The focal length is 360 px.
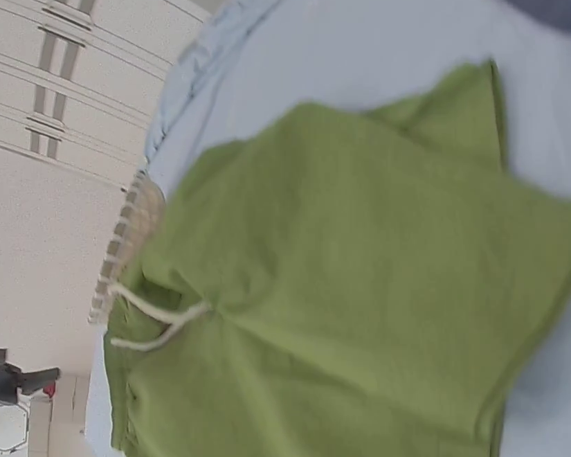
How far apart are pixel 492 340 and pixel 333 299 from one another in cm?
8.6

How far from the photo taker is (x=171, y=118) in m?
1.160

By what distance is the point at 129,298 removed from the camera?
0.354m

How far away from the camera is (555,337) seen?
9.2 centimetres

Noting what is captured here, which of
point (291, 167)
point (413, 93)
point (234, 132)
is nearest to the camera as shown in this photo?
point (413, 93)

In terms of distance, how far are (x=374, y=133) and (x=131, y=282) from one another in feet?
0.865

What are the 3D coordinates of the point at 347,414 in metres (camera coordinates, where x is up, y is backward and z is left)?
(-0.084, -0.150, -0.025)

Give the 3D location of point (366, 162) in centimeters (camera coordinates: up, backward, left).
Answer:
(3.8, -20.6, -4.3)

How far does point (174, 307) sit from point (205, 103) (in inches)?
22.83

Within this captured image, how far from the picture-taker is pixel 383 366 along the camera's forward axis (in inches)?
5.14

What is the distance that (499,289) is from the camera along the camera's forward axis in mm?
107

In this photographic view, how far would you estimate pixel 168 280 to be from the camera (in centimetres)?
31.3

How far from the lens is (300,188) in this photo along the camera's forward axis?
0.248m

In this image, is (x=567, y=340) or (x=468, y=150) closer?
(x=567, y=340)

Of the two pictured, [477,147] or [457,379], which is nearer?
[457,379]

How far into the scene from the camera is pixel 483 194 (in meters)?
0.133

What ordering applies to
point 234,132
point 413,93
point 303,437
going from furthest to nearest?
point 234,132 → point 413,93 → point 303,437

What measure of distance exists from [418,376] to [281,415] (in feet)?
0.328

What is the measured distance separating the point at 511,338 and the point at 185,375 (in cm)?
26.6

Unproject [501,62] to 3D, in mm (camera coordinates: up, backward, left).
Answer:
(95, -168, -103)

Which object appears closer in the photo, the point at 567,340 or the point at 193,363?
the point at 567,340

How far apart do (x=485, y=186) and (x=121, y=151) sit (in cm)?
242.6

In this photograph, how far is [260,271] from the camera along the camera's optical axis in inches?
9.57
